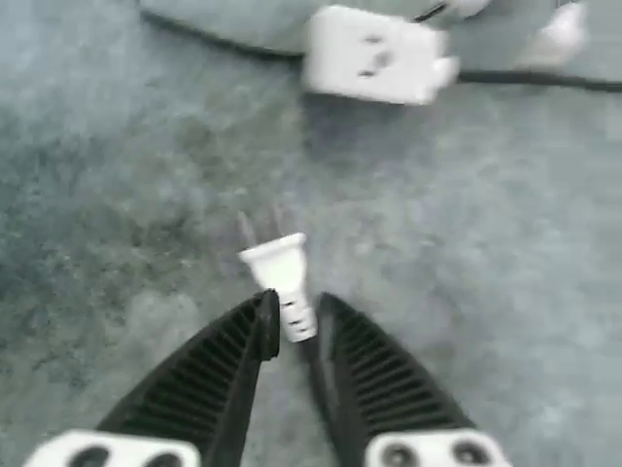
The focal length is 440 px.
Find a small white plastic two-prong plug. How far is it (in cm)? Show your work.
Pixel: (277, 266)
Endpoints: (270, 241), (303, 340)
Span in pixels = sqrt((303 - 270)**2 + (340 - 241)**2) = 104 px
Physical span ~ 3.9 cm
Depth = focal length * physical span / span in pixels = 440 * 3.9 / 104 = 16.5 cm
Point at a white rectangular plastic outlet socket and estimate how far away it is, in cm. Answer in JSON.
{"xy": [374, 57], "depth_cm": 16.6}
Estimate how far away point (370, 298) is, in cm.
17.7
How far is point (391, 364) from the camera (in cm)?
9.6
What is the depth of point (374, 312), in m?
0.177
